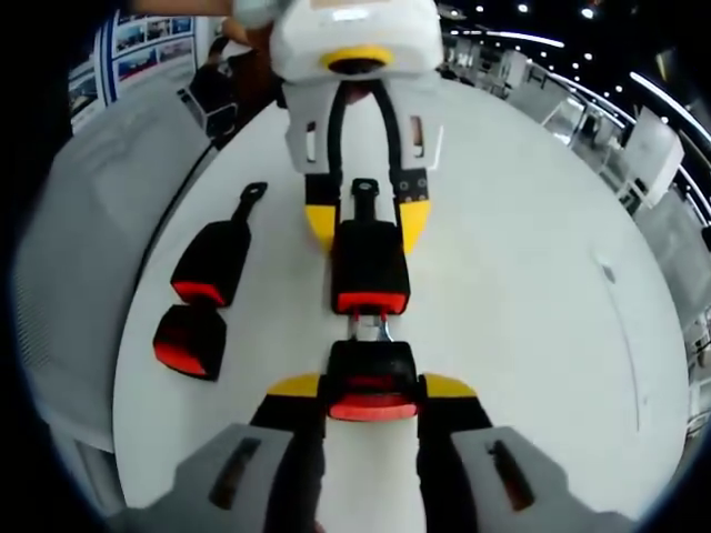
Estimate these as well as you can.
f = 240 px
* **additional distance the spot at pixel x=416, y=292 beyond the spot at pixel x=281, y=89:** 79 millimetres
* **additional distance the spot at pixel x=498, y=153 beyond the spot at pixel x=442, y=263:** 172 millimetres
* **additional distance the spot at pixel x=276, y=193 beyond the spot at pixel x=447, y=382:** 141 millimetres
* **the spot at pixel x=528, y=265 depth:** 203 millimetres
